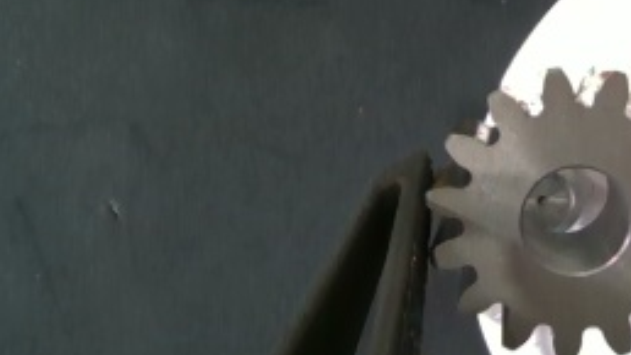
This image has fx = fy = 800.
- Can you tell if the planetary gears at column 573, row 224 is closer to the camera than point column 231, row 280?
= yes
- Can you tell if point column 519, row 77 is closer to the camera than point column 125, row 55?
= yes
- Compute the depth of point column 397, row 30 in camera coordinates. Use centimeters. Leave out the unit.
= 17.2
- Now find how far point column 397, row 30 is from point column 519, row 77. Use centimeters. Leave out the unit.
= 3.0
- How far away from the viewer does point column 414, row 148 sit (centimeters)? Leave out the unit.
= 17.2
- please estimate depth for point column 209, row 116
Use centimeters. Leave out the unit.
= 18.4
